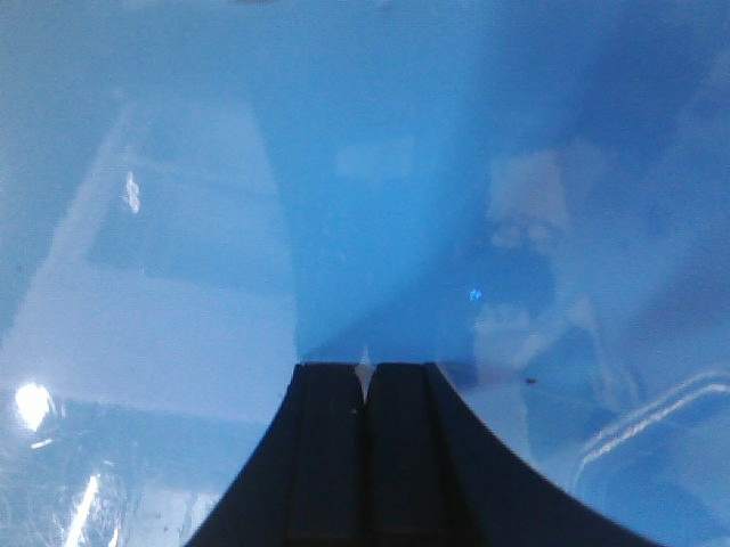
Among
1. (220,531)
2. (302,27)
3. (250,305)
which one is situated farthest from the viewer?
(250,305)

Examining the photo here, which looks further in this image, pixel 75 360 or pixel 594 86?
pixel 75 360

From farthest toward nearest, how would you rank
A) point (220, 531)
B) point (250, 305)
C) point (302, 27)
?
point (250, 305) → point (302, 27) → point (220, 531)

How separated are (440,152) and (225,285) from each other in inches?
1.88

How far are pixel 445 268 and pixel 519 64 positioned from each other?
0.125ft

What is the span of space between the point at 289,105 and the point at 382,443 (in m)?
0.06

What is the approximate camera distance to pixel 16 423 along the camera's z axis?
4.74 inches

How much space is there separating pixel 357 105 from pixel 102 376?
3.01 inches

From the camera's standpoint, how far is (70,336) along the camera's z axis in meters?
0.11

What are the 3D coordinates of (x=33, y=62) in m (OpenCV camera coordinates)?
(-0.051, -0.030, 0.089)

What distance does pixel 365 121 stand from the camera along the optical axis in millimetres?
94

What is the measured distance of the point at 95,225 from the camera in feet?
0.34

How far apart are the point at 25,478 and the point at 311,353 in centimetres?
7.2

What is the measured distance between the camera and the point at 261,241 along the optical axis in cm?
10.4

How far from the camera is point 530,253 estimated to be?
106 millimetres

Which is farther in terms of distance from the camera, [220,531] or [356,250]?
[356,250]

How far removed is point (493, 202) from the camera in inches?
3.98

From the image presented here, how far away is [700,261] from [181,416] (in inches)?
4.23

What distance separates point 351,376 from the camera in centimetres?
10.8

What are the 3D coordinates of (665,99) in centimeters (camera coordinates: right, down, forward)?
(4.9, -2.5, 9.3)

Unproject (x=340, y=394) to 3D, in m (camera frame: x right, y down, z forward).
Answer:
(-0.004, 0.024, 0.100)

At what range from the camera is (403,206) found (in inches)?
3.98
